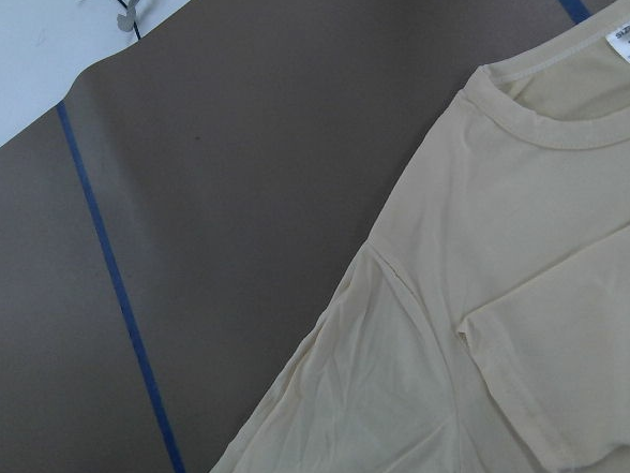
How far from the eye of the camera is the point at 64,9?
62.6 centimetres

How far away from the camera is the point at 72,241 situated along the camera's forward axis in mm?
447

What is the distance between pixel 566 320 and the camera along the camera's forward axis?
0.295m

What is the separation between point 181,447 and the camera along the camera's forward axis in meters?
0.386

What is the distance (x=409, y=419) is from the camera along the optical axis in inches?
12.80

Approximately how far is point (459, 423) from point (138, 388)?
0.253 meters

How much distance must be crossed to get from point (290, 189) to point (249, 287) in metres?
0.082

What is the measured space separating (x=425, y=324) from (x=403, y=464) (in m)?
0.092

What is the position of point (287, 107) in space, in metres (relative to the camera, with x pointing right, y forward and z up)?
(-0.021, 0.382, 0.099)

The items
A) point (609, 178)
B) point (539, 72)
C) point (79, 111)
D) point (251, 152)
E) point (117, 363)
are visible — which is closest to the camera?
point (609, 178)

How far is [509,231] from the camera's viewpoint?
1.032 feet

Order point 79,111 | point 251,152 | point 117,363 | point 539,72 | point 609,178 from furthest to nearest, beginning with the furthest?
1. point 79,111
2. point 117,363
3. point 251,152
4. point 539,72
5. point 609,178

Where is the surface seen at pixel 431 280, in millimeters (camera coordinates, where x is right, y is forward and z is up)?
(77, 329, -29)

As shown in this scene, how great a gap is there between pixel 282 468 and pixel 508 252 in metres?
0.215

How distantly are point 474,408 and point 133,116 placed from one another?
35.9 centimetres

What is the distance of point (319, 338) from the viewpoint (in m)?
0.351

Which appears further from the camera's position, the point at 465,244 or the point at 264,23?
the point at 264,23

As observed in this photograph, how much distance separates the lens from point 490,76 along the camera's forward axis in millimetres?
327

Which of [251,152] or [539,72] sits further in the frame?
[251,152]

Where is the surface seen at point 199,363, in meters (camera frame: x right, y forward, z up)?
(-0.090, 0.387, -0.099)

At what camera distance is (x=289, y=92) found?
38.3cm

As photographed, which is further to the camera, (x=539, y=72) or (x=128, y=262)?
(x=128, y=262)

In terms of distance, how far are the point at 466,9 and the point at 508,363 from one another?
0.236 meters
